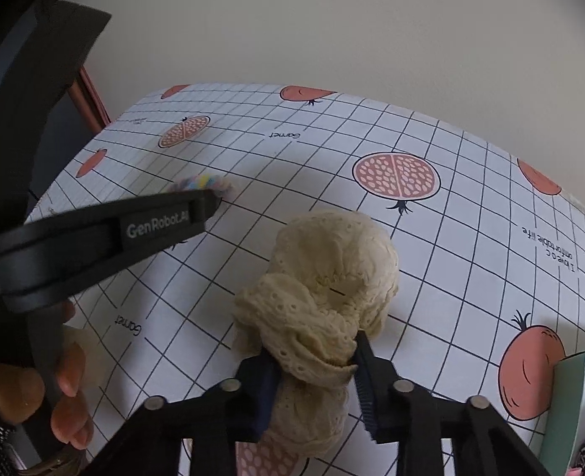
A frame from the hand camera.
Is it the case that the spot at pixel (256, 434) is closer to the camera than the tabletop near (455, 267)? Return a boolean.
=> true
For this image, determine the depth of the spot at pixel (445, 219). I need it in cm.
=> 16.2cm
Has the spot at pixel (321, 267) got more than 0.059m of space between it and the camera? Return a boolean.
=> true
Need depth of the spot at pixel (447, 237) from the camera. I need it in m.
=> 0.153m
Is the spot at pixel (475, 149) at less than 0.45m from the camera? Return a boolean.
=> true
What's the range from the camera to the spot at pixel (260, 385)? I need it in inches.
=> 2.9in
